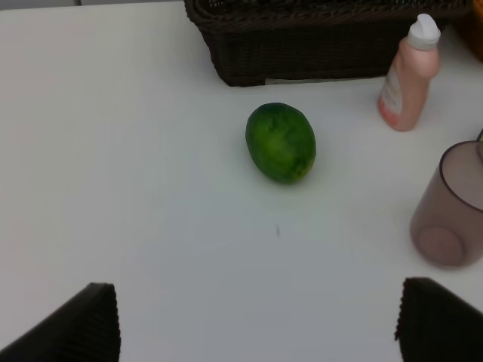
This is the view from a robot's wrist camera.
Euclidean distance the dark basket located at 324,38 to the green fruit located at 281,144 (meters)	0.138
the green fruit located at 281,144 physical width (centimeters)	6.4
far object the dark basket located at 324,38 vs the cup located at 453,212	dark basket
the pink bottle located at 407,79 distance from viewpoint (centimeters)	44.2
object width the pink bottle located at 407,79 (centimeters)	4.0
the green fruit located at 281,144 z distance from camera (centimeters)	42.0
